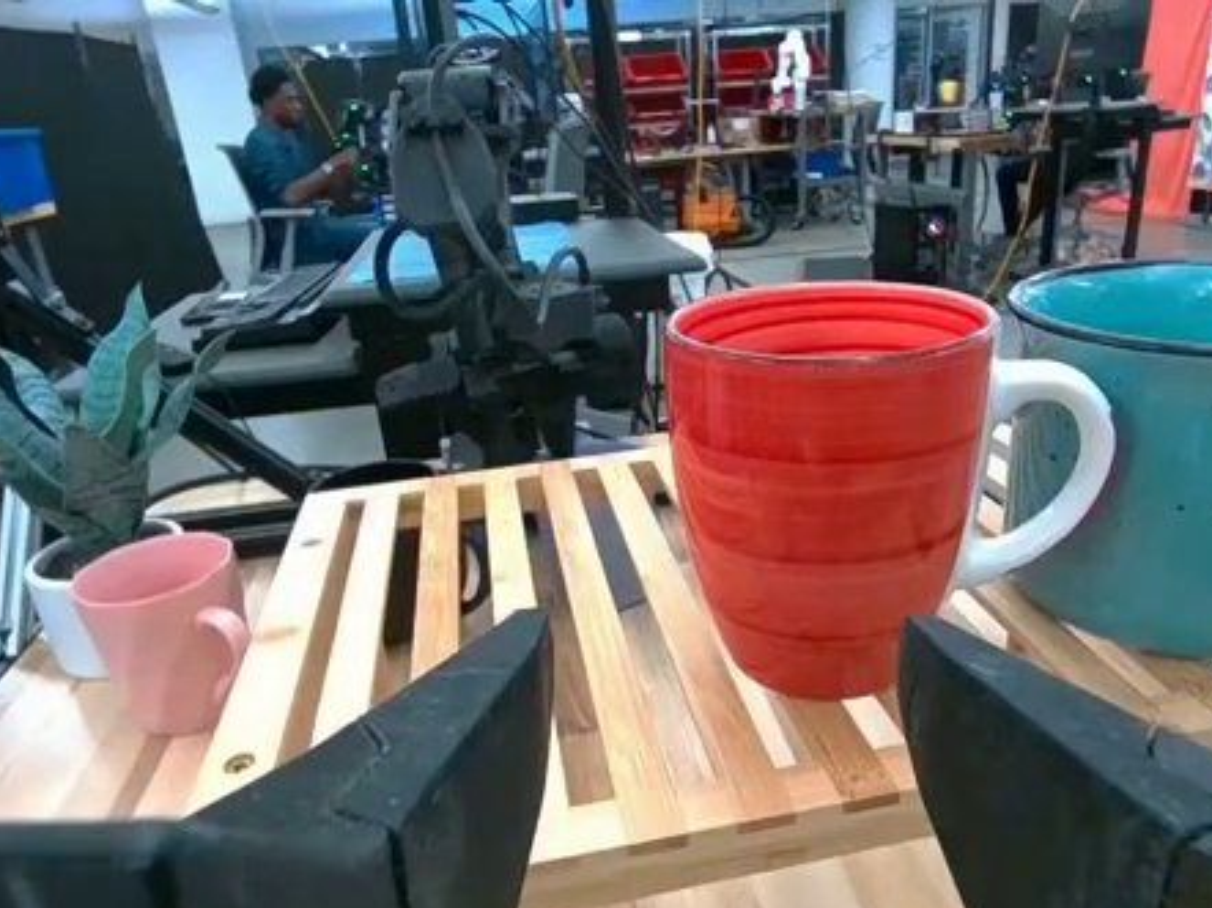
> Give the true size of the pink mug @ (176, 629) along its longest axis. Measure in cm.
13.2 cm
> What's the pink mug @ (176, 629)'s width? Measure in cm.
9.0 cm
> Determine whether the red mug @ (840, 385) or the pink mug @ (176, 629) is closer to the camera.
The red mug
